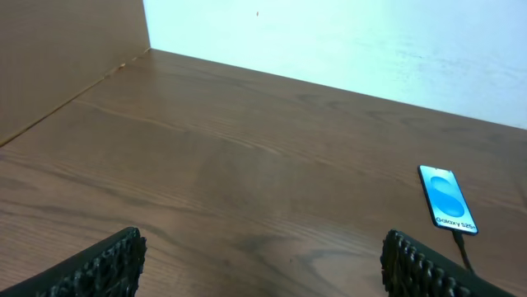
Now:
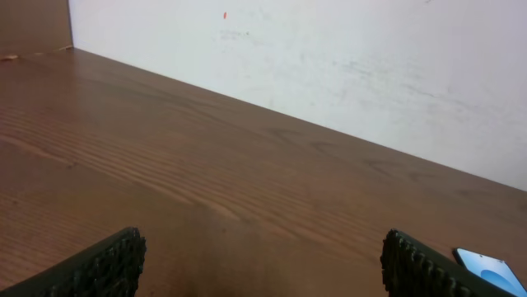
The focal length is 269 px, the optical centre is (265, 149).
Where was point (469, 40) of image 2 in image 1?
[447, 11]
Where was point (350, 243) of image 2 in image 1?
[348, 165]
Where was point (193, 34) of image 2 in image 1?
[236, 29]
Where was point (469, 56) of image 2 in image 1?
[448, 24]
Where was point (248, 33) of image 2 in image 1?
[275, 25]
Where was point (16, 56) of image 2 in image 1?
[124, 64]
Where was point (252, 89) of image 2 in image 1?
[282, 65]
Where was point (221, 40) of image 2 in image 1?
[256, 32]
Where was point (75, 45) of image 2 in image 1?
[152, 47]
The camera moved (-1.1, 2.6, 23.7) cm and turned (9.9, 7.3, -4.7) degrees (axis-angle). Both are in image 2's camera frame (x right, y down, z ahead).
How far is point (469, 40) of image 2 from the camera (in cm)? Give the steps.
In image 1: (447, 11)
Lens distortion: small
Without the rotation = (447, 11) rotated by (-9.9, -7.3, 4.7) degrees = (399, 85)
Disparity in x = 399 - 469 = -70 px
Pixels from centre = 399 - 265 = 134 px
Depth = (focal length * move right - pixels from centre * move ahead) / disparity = (269 * (-1.1) - 134 * 23.7) / (-70) = (-295.9 - 3175.8) / (-70) = -3471.7 / (-70) = 49.6 cm
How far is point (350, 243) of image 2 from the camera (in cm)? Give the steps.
In image 1: (348, 165)
Lens distortion: small
Without the rotation = (348, 165) rotated by (-9.9, -7.3, 4.7) degrees = (310, 217)
Disparity in x = 310 - 350 = -40 px
Pixels from centre = 310 - 265 = 45 px
Depth = (focal length * move right - pixels from centre * move ahead) / disparity = (269 * (-1.1) - 45 * 23.7) / (-40) = (-295.9 - 1066.5) / (-40) = -1362.4 / (-40) = 34.1 cm
